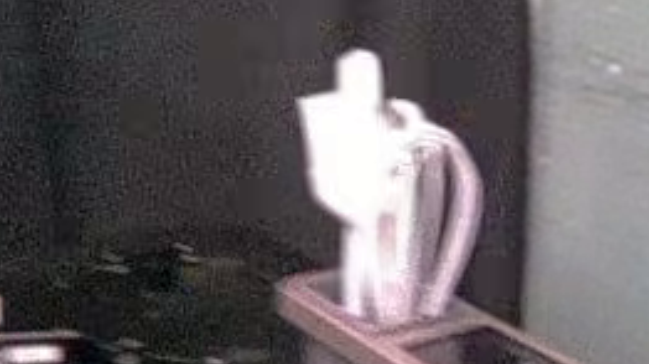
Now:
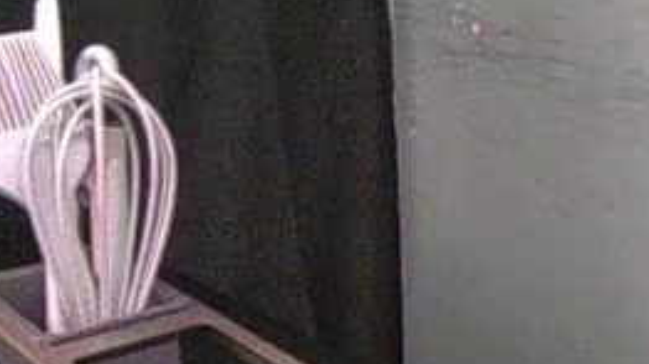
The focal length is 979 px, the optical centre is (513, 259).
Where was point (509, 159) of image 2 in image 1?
[638, 189]
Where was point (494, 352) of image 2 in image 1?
out of view
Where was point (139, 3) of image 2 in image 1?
[317, 33]
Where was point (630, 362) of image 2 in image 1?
out of view
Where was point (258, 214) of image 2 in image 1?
hidden
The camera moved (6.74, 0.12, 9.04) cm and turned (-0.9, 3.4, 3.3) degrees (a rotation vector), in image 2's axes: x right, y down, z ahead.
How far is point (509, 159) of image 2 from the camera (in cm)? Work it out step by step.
Same point in image 1: (638, 189)
Lens distortion: small
Without the rotation = (638, 189) rotated by (0.9, -3.4, -3.3) degrees = (575, 169)
Parallax in x = 575 - 509 = 66 px
Pixels from centre = 575 - 513 = 62 px
Depth = (focal length * move right - pixels from centre * move ahead) / parallax = (979 * 6.74 - 62 * 9.04) / 66 = (6598.46 - 560.48) / 66 = 6037.98 / 66 = 91.5 cm
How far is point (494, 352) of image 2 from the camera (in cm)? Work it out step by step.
Same point in image 1: out of view, so can't triangulate
Depth by eye ~ 100.9 cm
